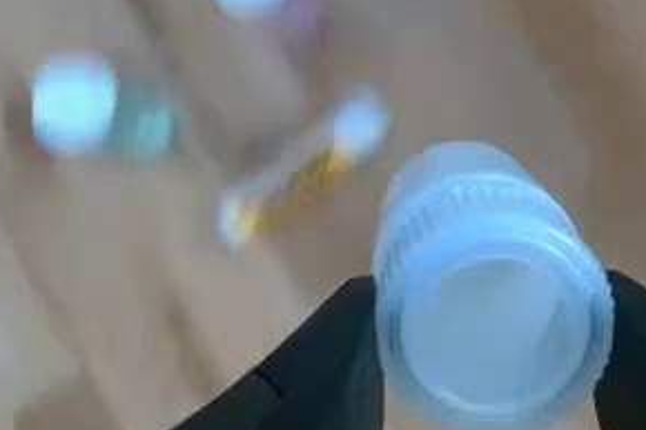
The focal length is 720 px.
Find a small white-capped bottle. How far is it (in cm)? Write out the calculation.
Position in the image: (491, 281)
Opposite edges: (377, 298), (606, 281)
Span in the image = sqrt((606 - 377)^2 + (298 - 281)^2) = 230 px
Actual span ≈ 2.9 cm
Depth = focal length * actual span / span in the image = 720 * 2.9 / 230 = 9.1 cm
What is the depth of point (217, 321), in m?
0.295
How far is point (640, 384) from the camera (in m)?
0.080
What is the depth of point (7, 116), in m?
0.311
